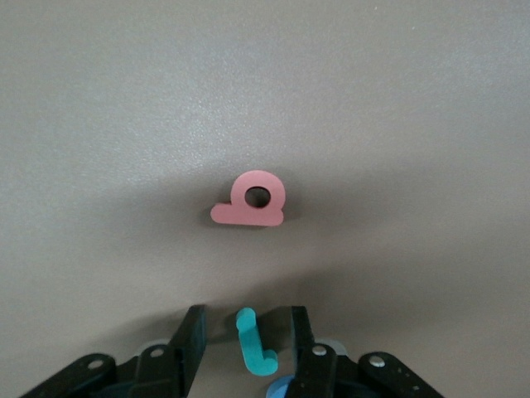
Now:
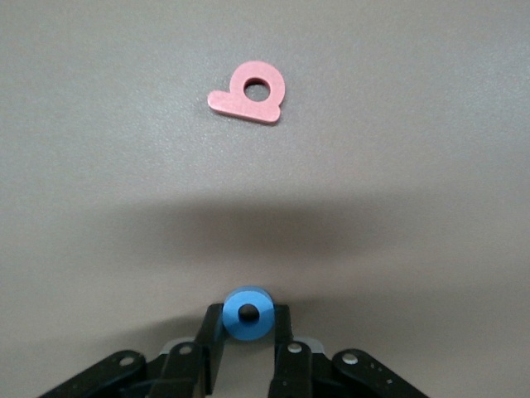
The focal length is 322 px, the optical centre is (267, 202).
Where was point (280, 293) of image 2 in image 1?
hidden
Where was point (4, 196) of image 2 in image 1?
[24, 328]
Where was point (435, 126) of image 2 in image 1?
[434, 202]
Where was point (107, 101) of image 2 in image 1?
[112, 225]
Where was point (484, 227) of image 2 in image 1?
[493, 291]
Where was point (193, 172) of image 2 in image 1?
[205, 281]
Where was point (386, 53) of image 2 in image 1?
[379, 139]
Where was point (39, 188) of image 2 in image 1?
[57, 316]
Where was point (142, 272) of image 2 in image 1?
hidden
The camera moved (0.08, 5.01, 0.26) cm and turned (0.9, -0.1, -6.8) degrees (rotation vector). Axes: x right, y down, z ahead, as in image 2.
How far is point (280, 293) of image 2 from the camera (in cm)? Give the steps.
Same point in image 1: hidden, so can't triangulate
Depth ≈ 15.8 cm
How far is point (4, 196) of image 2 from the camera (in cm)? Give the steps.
Same point in image 1: (24, 328)
Lens distortion: small
Corrected for the turn = (24, 328) rotated by (-0.9, 0.1, 6.8) degrees = (10, 304)
Parallax in y = 304 - 196 = 108 px
Pixels from centre = 304 - 202 = 102 px
Depth = (focal length × move down - pixels from centre × move ahead) / parallax = (322 × 5.01 - 102 × 0.26) / 108 = (1613.22 - 26.52) / 108 = 1586.7 / 108 = 14.7 cm
